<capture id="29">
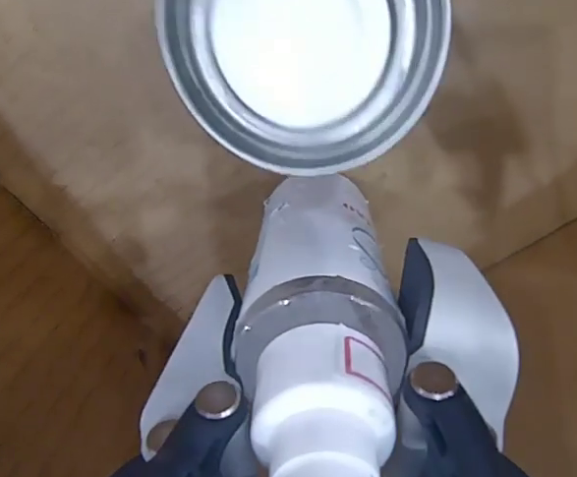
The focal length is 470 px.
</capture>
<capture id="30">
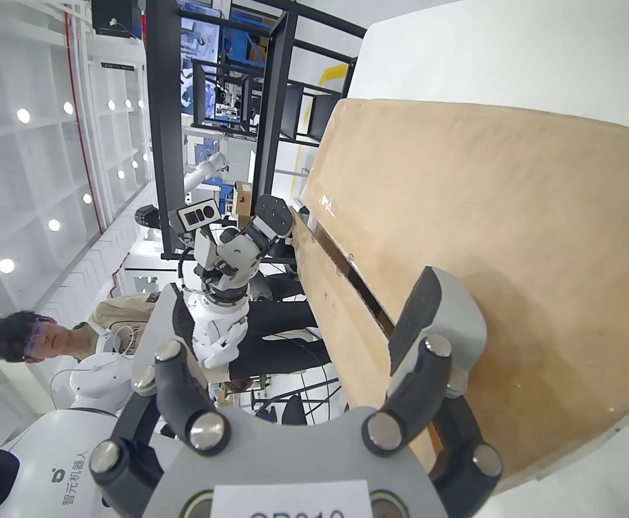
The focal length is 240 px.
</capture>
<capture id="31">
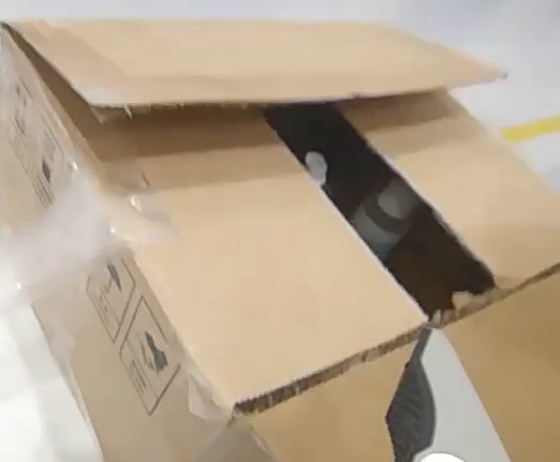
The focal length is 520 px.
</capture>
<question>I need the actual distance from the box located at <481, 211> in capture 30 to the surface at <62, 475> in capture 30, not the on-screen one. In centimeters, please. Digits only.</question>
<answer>54.1</answer>
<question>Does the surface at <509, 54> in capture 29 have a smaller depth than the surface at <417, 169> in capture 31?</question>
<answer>Yes</answer>
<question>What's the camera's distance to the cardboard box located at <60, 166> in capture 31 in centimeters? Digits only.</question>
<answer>23.0</answer>
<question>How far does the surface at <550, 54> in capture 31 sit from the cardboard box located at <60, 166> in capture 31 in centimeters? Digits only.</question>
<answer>429.2</answer>
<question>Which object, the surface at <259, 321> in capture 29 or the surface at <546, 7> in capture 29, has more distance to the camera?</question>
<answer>surface at <546, 7> in capture 29</answer>
